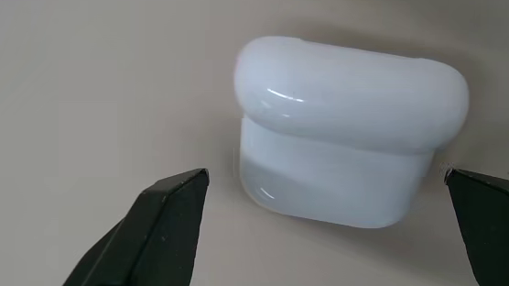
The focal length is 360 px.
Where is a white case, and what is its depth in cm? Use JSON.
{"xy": [349, 143], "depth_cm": 8.4}
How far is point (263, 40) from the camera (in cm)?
8.2
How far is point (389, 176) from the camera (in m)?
0.091
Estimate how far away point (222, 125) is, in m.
0.107
